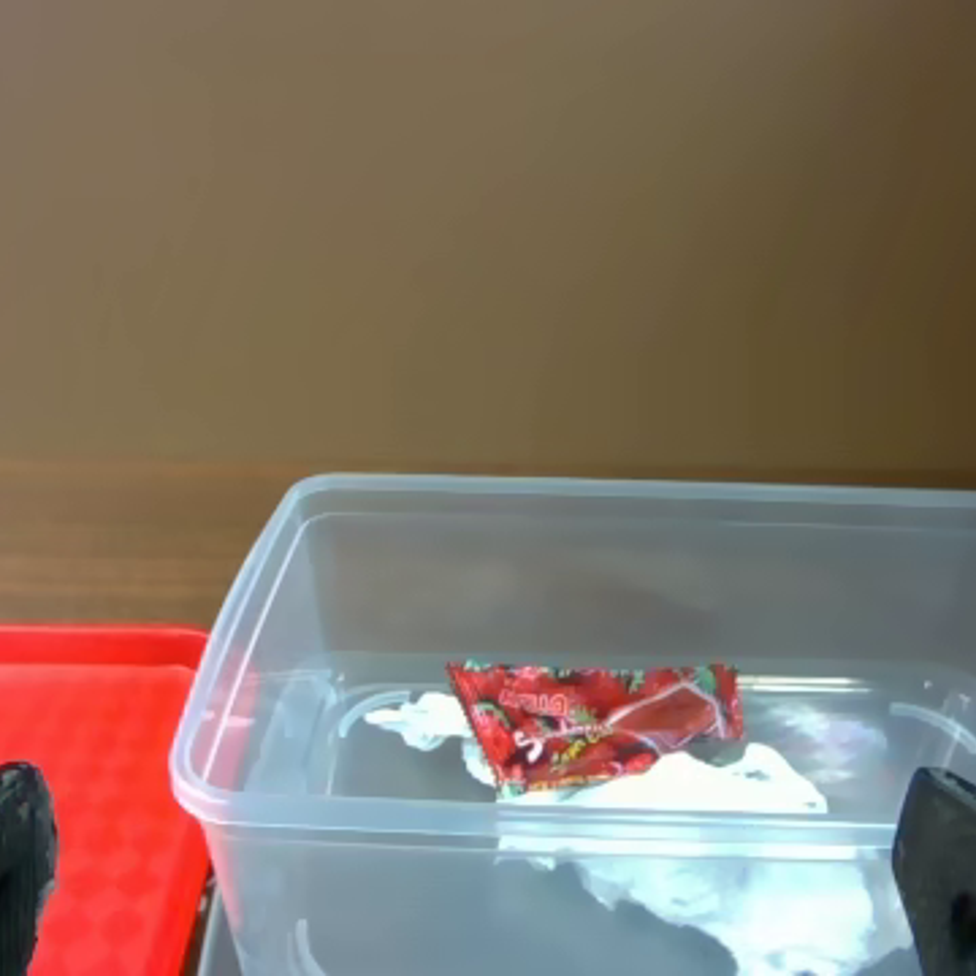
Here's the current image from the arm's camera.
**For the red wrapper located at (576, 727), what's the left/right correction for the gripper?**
Right by 36 mm.

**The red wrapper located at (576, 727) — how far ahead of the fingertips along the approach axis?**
186 mm.

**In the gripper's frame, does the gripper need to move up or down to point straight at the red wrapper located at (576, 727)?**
Down.

